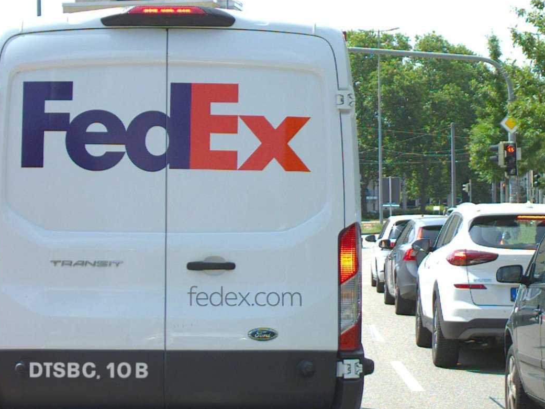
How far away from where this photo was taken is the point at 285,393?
8.64m

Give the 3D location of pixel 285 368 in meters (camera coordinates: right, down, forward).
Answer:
(0.06, 0.78, 8.62)

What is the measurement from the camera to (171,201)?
8715 mm

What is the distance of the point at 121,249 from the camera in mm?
8672

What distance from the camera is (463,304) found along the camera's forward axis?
57.2 ft

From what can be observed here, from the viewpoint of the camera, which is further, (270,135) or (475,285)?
(475,285)

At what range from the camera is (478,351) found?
17774 millimetres

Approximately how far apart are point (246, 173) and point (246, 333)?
774 millimetres

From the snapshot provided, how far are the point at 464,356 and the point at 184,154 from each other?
9488mm

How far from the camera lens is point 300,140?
8.74 metres

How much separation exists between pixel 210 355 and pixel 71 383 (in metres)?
0.69

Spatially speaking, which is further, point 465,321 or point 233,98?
point 465,321

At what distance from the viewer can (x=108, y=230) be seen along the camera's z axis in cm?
870

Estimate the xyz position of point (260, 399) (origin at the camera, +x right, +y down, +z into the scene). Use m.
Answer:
(-0.06, 0.93, 8.60)

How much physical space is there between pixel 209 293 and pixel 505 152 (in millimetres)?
44828

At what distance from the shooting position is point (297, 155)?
28.7 feet

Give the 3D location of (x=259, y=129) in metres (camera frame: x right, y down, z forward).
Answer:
(-0.06, -0.36, 8.75)

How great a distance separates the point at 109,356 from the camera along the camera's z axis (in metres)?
8.62

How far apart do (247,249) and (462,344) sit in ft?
30.5

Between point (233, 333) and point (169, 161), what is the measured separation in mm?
893

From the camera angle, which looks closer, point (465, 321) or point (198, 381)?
point (198, 381)
